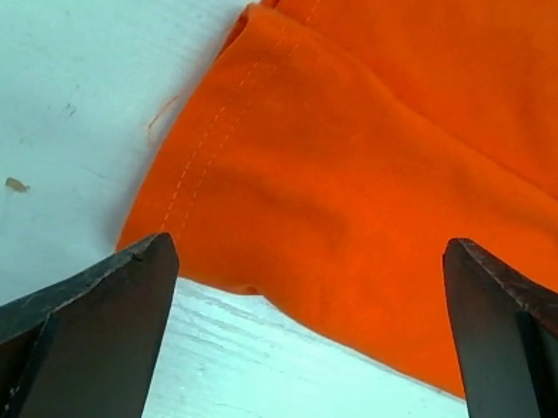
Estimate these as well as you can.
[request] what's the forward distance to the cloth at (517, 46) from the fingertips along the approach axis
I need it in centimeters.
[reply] Along the gripper's pointing direction, the cloth lies ahead of the fingertips by 10.7 cm.
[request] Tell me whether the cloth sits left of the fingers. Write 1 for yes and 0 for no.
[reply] 0
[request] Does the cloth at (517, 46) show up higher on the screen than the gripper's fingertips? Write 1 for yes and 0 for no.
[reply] 1.
